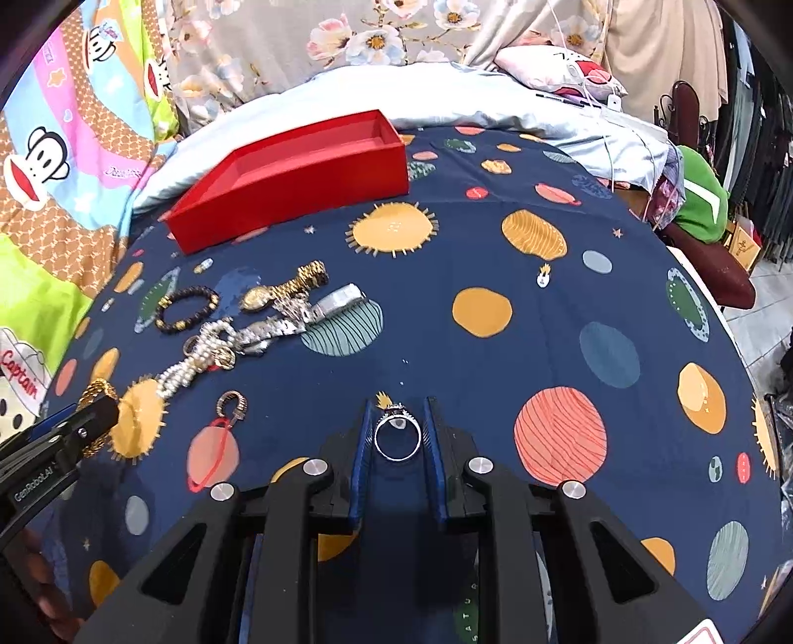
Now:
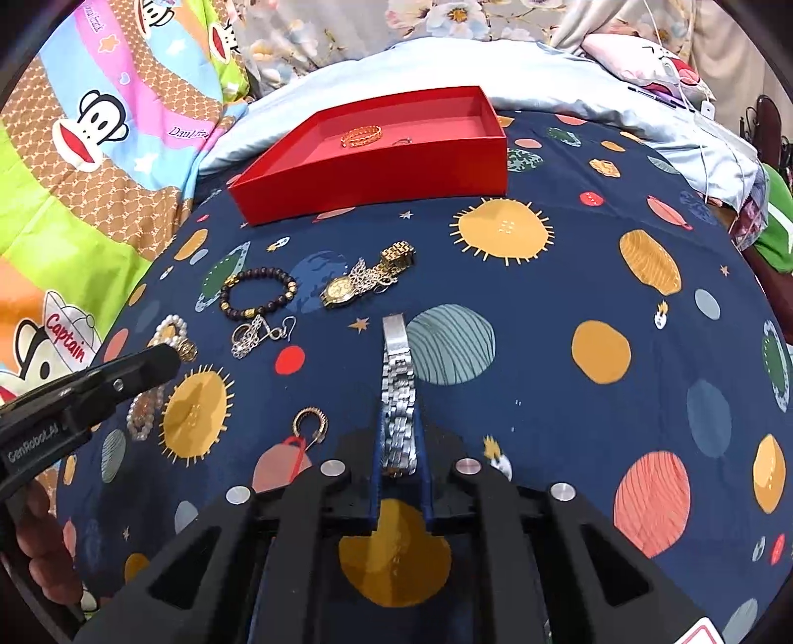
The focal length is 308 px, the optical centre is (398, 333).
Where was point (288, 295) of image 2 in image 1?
[211, 306]
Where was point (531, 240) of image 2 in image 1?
[416, 234]
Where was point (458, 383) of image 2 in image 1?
[351, 353]
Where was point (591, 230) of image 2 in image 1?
[474, 218]
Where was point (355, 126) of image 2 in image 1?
[268, 160]
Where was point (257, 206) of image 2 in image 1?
[186, 235]
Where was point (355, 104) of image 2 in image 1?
[269, 139]
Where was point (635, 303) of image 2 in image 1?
[517, 270]
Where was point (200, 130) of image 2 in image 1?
[133, 169]
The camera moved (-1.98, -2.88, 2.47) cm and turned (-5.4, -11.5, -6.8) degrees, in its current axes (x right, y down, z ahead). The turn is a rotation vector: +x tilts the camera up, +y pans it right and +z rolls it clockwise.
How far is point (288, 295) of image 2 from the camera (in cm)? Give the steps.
Match in image 1: (211, 306)
Lens distortion: too large to triangulate
Depth by eye ≈ 19.4 cm
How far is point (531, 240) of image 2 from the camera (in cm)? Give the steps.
Match in image 1: (416, 234)
Lens distortion: too large to triangulate
Depth by eye ≈ 17.8 cm
